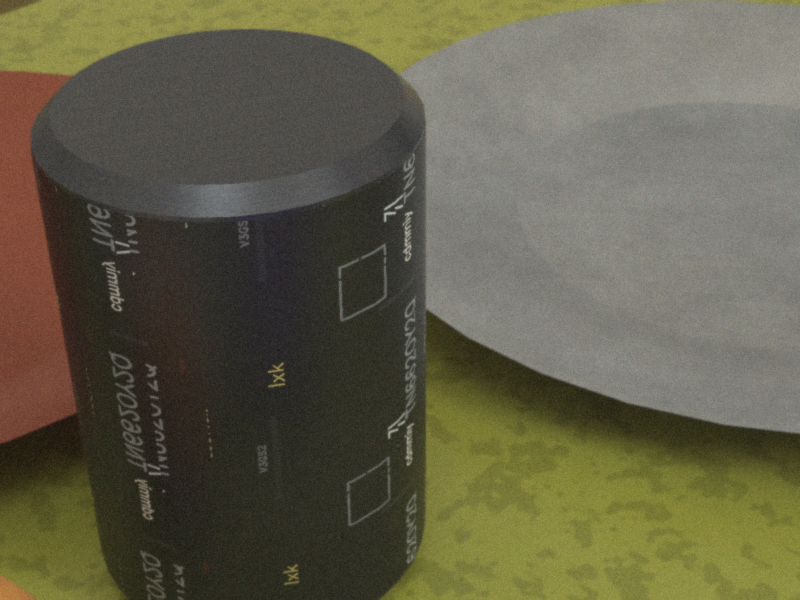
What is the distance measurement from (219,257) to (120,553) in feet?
0.284

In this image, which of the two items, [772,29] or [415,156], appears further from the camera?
[772,29]

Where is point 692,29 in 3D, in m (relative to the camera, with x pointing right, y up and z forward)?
(0.110, 0.101, 0.522)

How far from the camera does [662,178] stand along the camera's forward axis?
0.451 meters

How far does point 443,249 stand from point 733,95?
0.158 metres

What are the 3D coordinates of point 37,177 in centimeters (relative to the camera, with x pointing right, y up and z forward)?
(-6.6, 2.2, 25.3)

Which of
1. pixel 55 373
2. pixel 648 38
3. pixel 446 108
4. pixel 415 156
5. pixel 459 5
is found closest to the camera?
pixel 415 156

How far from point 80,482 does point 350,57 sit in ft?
0.425

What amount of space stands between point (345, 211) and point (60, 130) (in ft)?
0.180

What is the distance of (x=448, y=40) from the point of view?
55.4cm

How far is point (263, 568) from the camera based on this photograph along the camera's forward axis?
0.278 m

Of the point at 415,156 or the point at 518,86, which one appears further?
the point at 518,86

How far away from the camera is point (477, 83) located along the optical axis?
1.597 ft

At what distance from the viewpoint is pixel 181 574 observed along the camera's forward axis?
0.925ft

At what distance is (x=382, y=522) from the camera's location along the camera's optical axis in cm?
28.8

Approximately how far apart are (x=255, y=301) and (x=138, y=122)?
4.1cm

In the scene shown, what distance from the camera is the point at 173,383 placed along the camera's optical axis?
0.253 meters

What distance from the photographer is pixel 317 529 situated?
276 mm

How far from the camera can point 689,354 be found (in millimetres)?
363

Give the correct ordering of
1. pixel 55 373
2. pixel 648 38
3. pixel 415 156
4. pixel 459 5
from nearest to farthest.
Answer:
pixel 415 156
pixel 55 373
pixel 648 38
pixel 459 5

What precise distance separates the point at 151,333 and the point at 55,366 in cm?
12.6

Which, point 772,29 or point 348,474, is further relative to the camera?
point 772,29

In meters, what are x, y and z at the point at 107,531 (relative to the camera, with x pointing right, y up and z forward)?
(-0.062, -0.049, 0.294)
